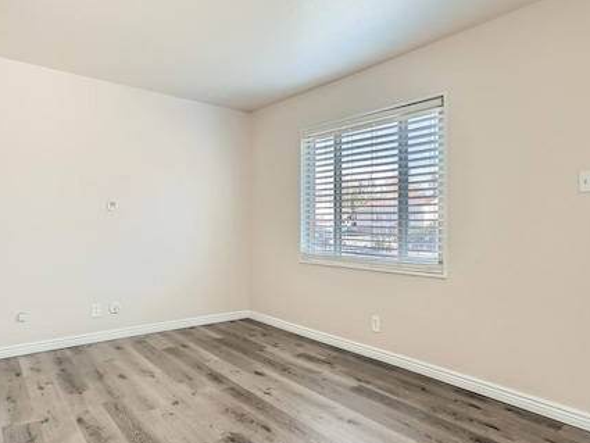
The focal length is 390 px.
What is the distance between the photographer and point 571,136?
2.35 m

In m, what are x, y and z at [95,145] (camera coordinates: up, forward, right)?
(0.76, 3.93, -1.99)

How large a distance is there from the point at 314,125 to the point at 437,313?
2239mm

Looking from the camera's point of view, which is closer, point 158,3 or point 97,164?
point 158,3

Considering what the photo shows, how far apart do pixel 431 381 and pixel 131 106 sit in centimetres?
384

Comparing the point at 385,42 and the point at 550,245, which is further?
the point at 385,42

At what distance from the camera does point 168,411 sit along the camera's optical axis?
98.2 inches

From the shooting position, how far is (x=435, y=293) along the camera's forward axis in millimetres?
3041

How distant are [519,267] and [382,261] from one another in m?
1.12

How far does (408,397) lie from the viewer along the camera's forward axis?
2.69 meters

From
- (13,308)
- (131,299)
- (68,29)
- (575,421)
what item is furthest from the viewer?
(131,299)

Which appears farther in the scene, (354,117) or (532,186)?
(354,117)

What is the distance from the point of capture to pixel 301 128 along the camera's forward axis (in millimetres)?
4314

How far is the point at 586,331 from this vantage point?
2.29 m

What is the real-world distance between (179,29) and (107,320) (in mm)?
2852

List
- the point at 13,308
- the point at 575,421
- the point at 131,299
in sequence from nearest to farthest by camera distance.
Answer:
the point at 575,421
the point at 13,308
the point at 131,299

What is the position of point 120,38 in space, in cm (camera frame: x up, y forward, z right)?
(141, 303, -135)

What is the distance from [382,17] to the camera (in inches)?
105

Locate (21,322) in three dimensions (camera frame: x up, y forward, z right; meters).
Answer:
(-0.90, 3.54, -2.44)

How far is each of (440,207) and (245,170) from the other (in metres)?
2.72

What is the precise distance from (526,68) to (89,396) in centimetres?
364

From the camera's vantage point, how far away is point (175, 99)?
14.6 ft

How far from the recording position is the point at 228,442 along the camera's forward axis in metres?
2.15
